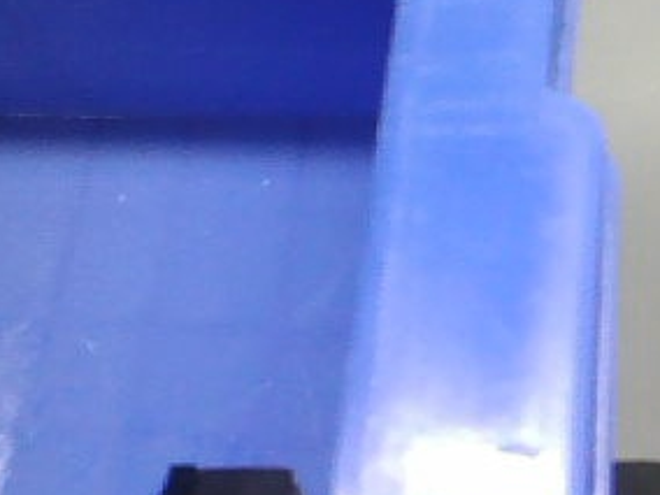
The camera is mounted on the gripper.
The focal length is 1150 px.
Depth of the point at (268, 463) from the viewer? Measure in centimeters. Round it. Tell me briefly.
Seen from the camera, the point at (268, 463) lies at a depth of 29 cm.
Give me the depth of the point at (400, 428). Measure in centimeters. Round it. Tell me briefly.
The estimated depth of the point at (400, 428) from the camera is 10 cm.
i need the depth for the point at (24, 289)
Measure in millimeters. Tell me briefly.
The estimated depth of the point at (24, 289) from the camera is 307 mm.
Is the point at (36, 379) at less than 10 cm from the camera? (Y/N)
N
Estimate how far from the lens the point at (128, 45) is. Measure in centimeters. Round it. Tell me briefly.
From the lens, the point at (128, 45) is about 25 cm away.
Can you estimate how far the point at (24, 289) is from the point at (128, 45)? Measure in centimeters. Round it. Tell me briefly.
The point at (24, 289) lies at a distance from the point at (128, 45) of about 9 cm.
